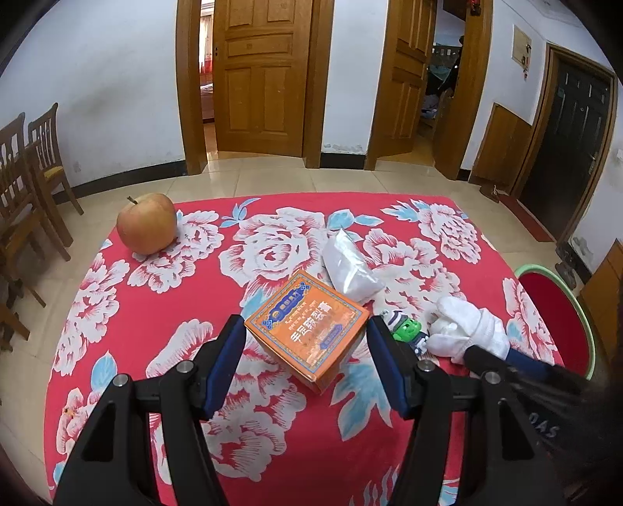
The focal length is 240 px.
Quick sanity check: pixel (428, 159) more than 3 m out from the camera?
no
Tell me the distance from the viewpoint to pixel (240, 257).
It's roughly 0.24 m from the lens.
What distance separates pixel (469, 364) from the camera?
0.13 m, roughly.
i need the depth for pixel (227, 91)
Estimated at 1.52 m.
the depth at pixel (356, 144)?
Around 1.61 m.
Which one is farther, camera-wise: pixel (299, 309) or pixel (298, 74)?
Pixel (298, 74) is the more distant one.
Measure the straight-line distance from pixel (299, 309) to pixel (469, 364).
Somewhere around 0.13 m.
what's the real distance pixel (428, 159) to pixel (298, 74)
Around 1.61 m, point to point.
